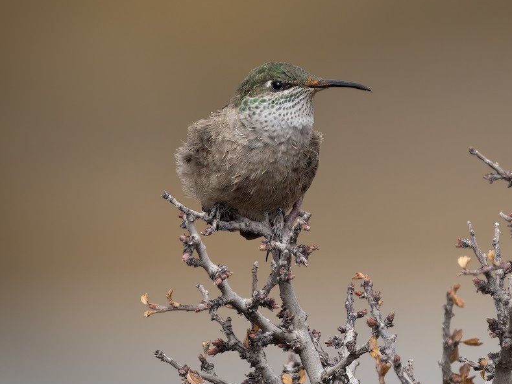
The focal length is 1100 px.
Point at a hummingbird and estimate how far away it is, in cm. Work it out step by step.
Location: (256, 146)
Opposite edges: (204, 209), (314, 76)
Size in the image = √((314 − 204)² + (209 − 76)²) = 173 px
Real size ≈ 4.8 cm
Distance = focal length × real size / size in the image = 1100 × 4.8 / 173 = 30.5 cm
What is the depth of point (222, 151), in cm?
30.4
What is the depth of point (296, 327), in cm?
27.5
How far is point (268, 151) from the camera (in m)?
0.300
